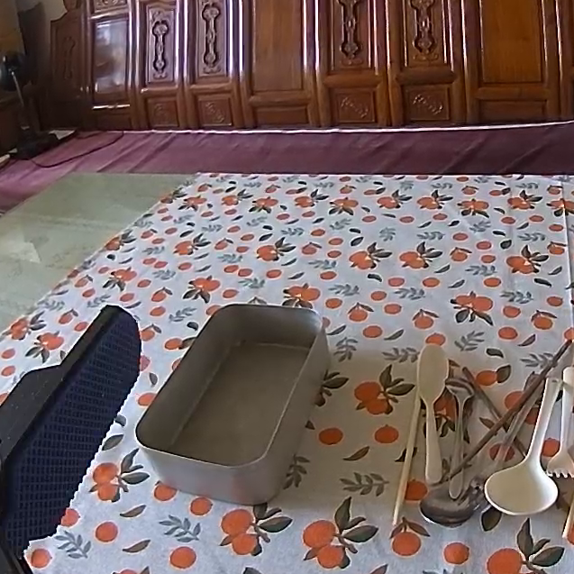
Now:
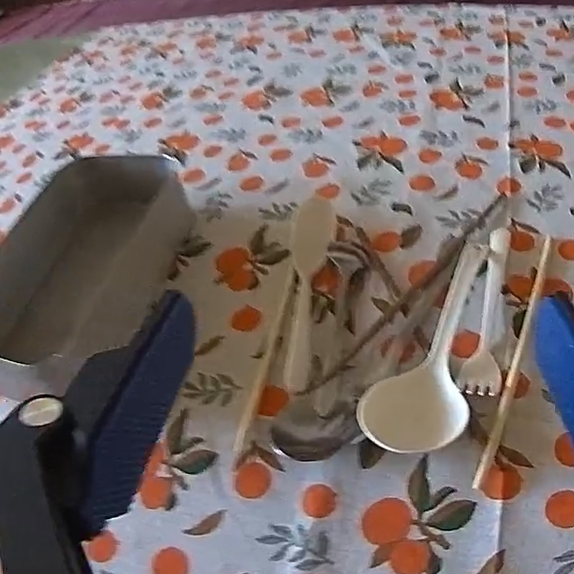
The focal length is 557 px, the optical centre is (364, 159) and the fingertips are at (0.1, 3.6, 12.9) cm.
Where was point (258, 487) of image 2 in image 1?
[410, 548]
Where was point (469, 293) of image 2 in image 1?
[552, 412]
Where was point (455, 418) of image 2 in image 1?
[548, 494]
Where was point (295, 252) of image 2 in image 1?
[419, 387]
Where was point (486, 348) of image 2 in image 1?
[564, 449]
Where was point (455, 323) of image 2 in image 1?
[543, 433]
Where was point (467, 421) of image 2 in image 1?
[556, 496]
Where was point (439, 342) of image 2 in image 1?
[534, 446]
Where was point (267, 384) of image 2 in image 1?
[409, 479]
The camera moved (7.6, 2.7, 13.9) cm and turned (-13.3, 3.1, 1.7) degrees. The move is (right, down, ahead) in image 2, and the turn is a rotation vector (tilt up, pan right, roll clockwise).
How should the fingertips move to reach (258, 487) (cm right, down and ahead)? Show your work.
In image 1: (410, 548)
Lens distortion: too large to triangulate
Depth ≈ 24.9 cm
Right of the camera ≈ -5.5 cm
Down from the camera ≈ 17.1 cm
From the fingertips = (right, down, depth) - fingertips = (-5.5, 17.1, 24.9) - (0.1, 3.6, 12.9) = (-5.6, 13.5, 12.0) cm
Between the fingers? no
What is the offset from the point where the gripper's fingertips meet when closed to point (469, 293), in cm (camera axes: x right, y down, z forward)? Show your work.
In image 1: (552, 412)
Lens distortion: too large to triangulate
Depth ≈ 34.6 cm
Right of the camera ≈ 6.8 cm
Down from the camera ≈ 8.6 cm
From the fingertips = (right, down, depth) - fingertips = (6.8, 8.6, 34.6) - (0.1, 3.6, 12.9) = (6.7, 5.0, 21.7) cm
Between the fingers? no
